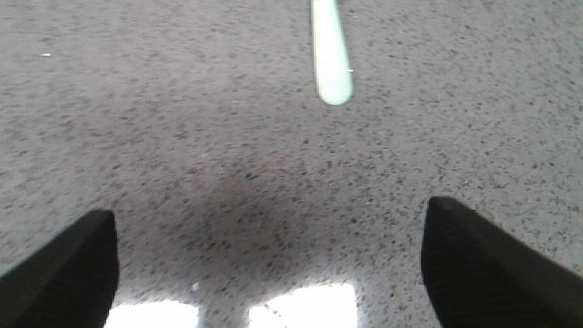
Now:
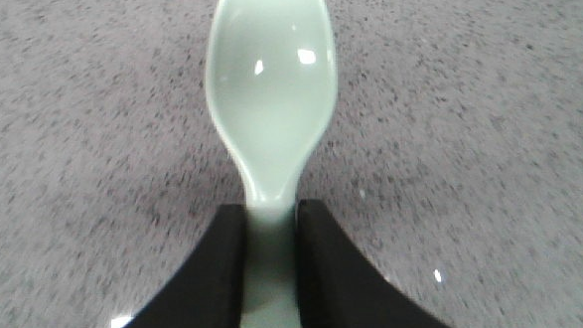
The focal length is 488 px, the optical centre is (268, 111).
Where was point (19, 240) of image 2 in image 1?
[81, 63]
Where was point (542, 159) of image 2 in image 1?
[521, 36]
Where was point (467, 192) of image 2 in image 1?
[460, 56]
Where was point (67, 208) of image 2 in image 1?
[124, 42]
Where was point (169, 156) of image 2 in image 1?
[214, 9]
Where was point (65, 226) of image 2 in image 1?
[122, 56]
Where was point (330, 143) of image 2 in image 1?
[349, 10]
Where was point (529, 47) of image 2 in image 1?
out of view
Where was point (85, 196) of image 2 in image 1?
[141, 34]
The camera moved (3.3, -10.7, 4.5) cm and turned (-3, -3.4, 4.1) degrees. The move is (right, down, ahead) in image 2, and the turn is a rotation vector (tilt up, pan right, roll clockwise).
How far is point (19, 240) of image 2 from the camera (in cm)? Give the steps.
Same point in image 1: (81, 63)
Lens distortion: small
Without the rotation = (81, 63) rotated by (3, 3.4, -4.1) degrees = (109, 51)
Disparity in y = 51 - 240 = -189 px
Pixels from centre = 51 - 111 = -60 px
Depth = (focal length * move down - pixels from centre * move ahead) / disparity = (488 * (-10.7) - (-60) * 4.5) / (-189) = (-5221.6 - (-270)) / (-189) = -4951.6 / (-189) = 26.2 cm
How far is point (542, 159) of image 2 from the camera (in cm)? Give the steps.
Same point in image 1: (521, 36)
Lens distortion: small
Without the rotation = (521, 36) rotated by (3, 3.4, -4.1) degrees = (555, -13)
Disparity in y = -13 - 159 = -172 px
Pixels from centre = -13 - 111 = -124 px
Depth = (focal length * move down - pixels from centre * move ahead) / disparity = (488 * (-10.7) - (-124) * 4.5) / (-172) = (-5221.6 - (-558)) / (-172) = -4663.6 / (-172) = 27.1 cm
